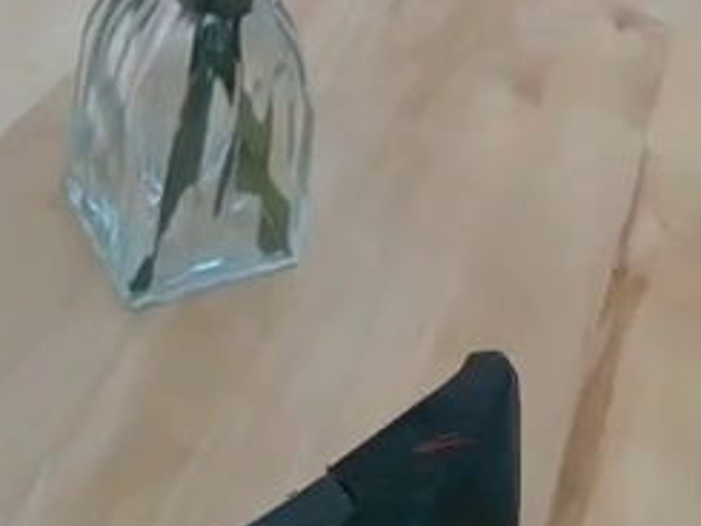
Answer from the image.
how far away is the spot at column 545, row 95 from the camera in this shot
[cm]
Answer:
~37.6 cm
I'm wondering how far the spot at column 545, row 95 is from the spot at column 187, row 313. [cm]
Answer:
~17.8 cm
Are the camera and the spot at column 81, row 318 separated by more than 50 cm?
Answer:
No
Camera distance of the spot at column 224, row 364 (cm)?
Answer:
~27.1 cm
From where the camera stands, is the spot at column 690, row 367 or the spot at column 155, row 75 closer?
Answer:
The spot at column 155, row 75
